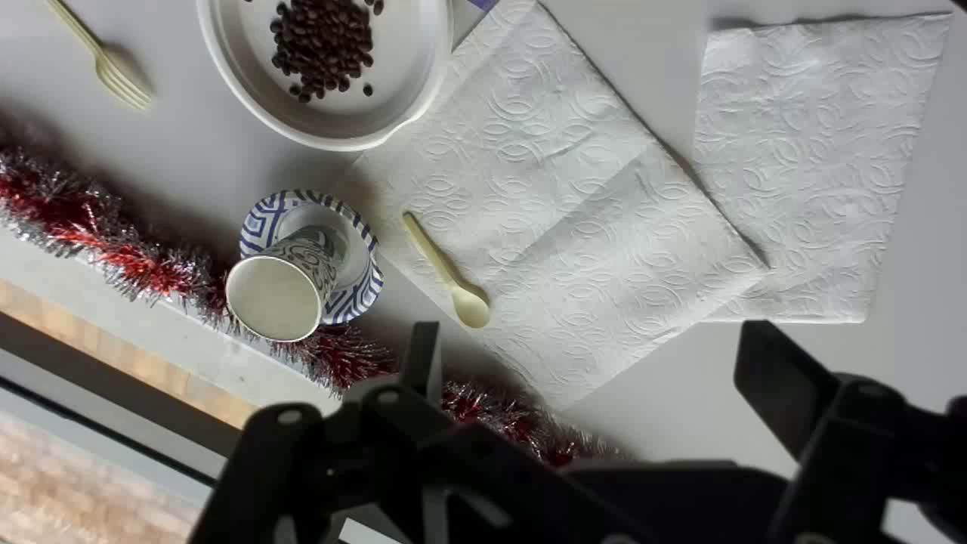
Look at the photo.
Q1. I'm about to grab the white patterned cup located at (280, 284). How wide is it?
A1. 7.8 centimeters

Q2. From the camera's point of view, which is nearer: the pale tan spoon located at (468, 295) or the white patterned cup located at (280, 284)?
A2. the white patterned cup

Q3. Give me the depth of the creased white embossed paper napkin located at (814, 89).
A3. 46.7 centimeters

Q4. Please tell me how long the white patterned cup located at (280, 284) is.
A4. 11.1 centimeters

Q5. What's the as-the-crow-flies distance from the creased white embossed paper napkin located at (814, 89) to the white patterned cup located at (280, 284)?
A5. 48.6 centimeters

